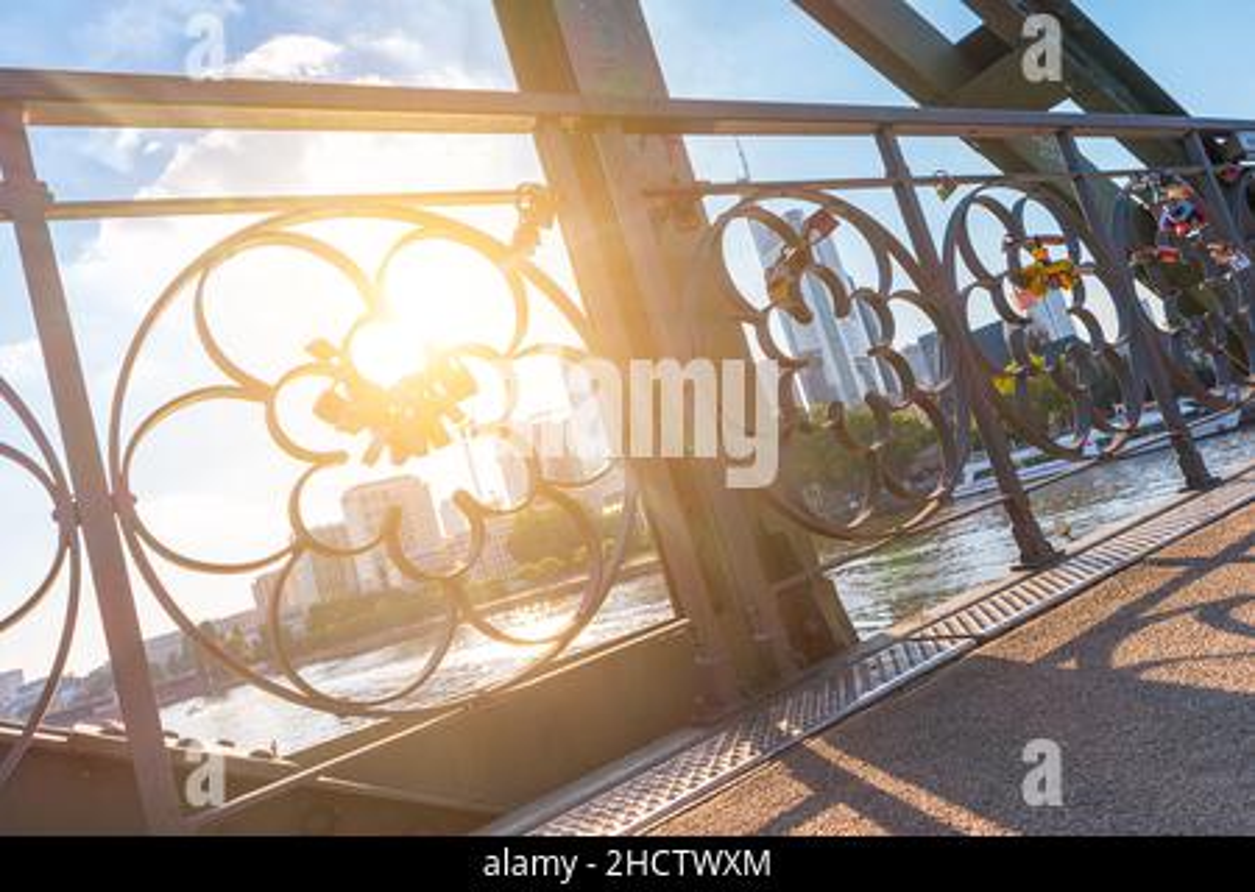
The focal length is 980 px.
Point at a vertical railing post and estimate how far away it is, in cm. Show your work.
Pixel: (966, 358)
Endpoints: (882, 129), (1038, 564)
Apparent size = sqrt((1038 - 882)**2 + (564 - 129)**2) = 462 px
Real size ~ 107.0 cm
Distance from the camera = focal length * real size / apparent size = 980 * 107.0 / 462 = 227.0 cm
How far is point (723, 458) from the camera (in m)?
1.967
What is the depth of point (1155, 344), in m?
2.728
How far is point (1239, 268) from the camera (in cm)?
321.4
